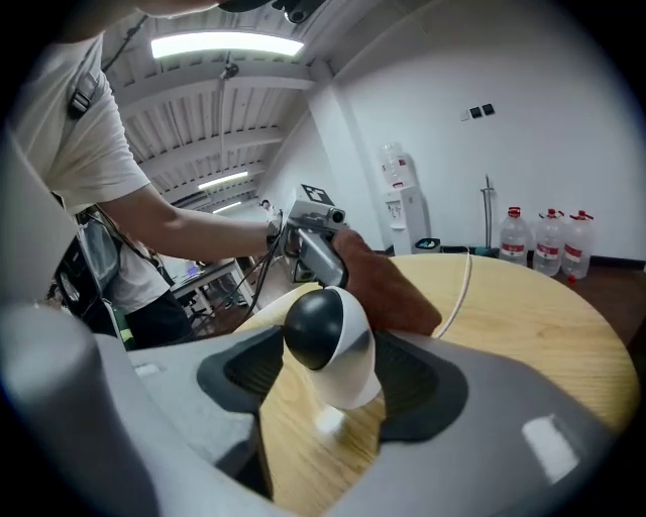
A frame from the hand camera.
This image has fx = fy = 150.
Find the distance between point <393, 120> and the camera. I need it in cm. Just the number. 118
Given 300 centimetres, is point <384, 159> nearer the camera than that? Yes
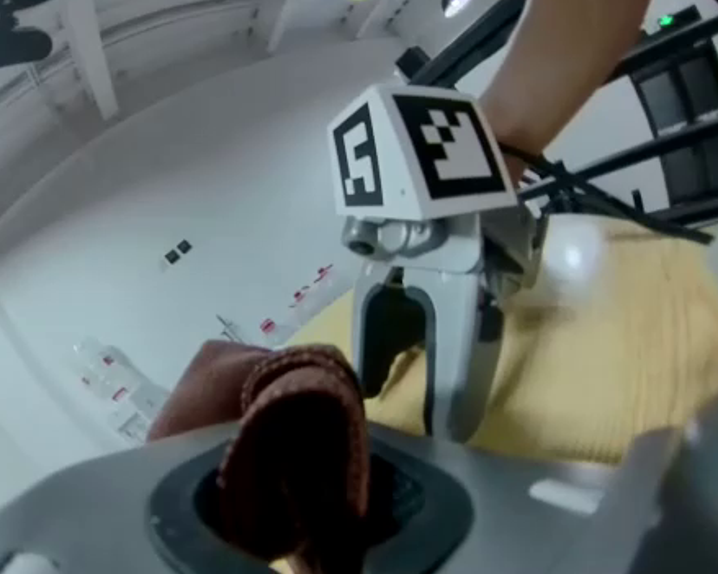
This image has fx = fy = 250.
Find the distance between point <89, 236> and the camera. I need it in cm. Just the number. 100
Given 91 centimetres, is point <327, 110> nearer the camera than that? No
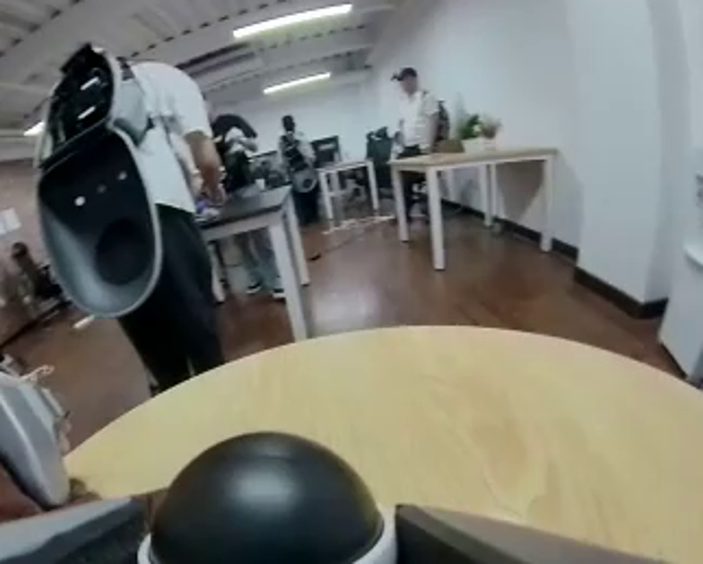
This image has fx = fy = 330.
Find the distance between point <215, 464> and the camera. I need it in cm. Just the number. 7
Given 20 centimetres, is point <245, 363> nearer the camera than that? No
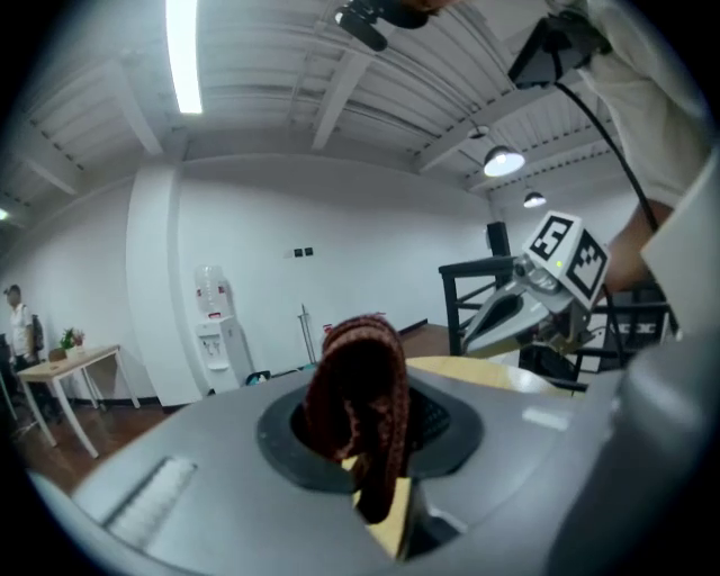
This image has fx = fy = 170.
Find the distance between point <432, 204> and the camera. I need it in cm. Just the number. 258
Given 200 centimetres, is point <223, 326> nearer the camera than that? Yes
